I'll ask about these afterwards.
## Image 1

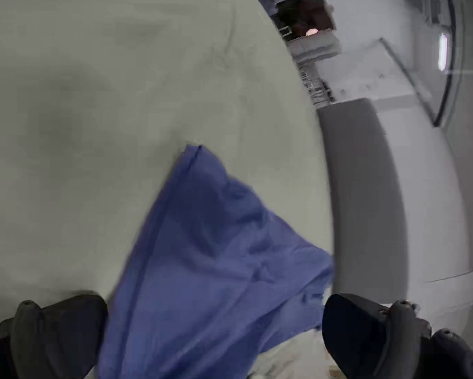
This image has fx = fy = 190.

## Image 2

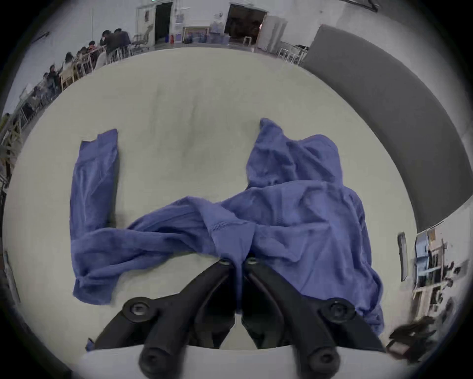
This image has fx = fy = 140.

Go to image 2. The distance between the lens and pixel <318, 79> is 677 millimeters.
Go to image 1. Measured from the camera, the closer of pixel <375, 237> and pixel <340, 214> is pixel <375, 237>.
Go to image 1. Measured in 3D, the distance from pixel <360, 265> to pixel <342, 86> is 8060 millimeters.
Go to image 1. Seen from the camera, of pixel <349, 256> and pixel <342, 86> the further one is pixel <342, 86>.
